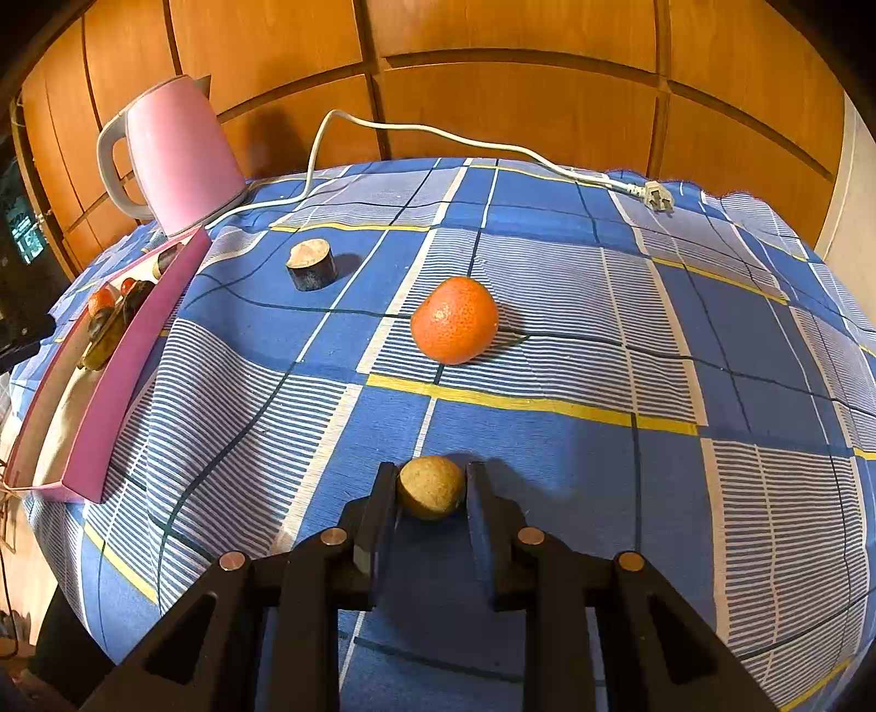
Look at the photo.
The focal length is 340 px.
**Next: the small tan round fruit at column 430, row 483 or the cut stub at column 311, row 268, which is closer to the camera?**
The small tan round fruit.

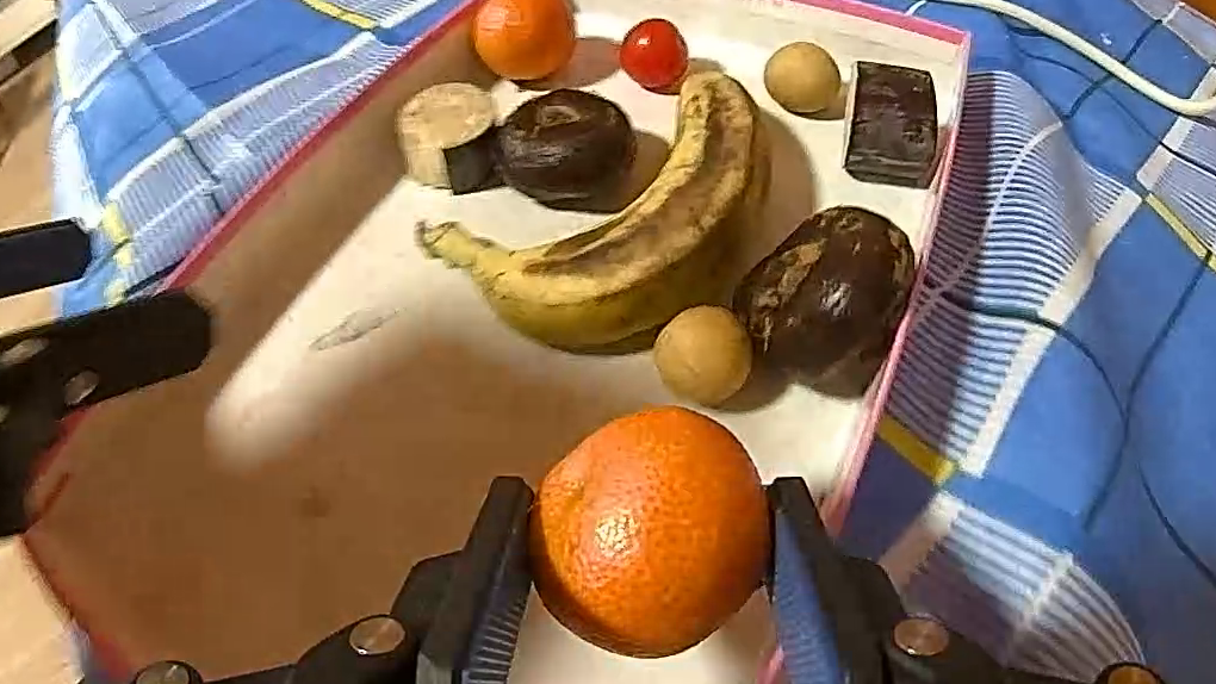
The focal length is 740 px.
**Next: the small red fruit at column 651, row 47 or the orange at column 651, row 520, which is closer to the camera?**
The orange.

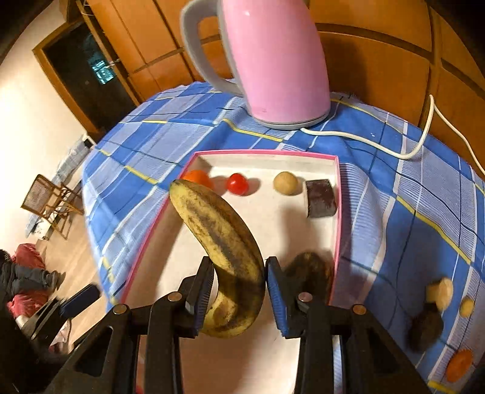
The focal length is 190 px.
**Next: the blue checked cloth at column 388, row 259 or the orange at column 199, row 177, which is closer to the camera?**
The blue checked cloth.

